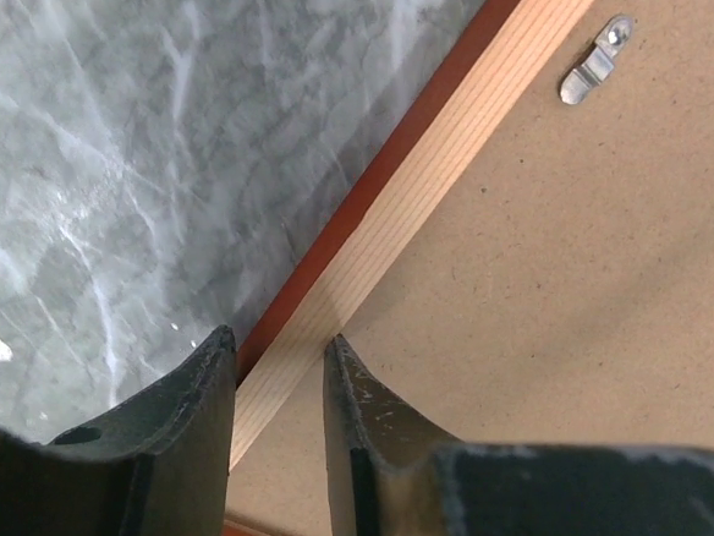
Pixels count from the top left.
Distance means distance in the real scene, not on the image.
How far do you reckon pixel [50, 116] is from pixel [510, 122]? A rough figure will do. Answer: 11 cm
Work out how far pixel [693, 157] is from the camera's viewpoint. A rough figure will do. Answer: 16 cm
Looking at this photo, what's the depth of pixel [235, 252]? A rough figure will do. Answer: 14 cm
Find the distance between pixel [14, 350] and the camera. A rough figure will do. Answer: 14 cm
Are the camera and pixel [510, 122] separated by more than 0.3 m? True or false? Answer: false
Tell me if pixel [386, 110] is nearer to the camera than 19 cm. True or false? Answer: true
